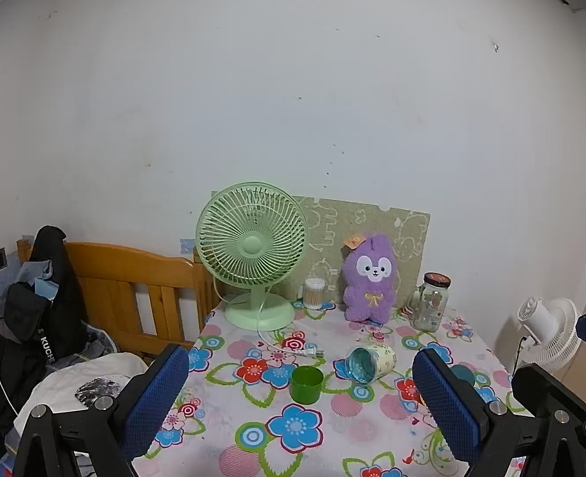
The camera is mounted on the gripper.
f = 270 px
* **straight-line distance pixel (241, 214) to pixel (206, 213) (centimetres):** 6.8
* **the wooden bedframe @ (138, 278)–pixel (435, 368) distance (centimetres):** 81.1
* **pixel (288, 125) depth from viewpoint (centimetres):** 64.7
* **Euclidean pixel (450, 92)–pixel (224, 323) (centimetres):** 88.1
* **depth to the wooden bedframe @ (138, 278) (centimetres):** 70.6
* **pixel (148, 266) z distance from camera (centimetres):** 69.5
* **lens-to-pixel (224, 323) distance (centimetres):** 59.7
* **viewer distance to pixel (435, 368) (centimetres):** 8.4
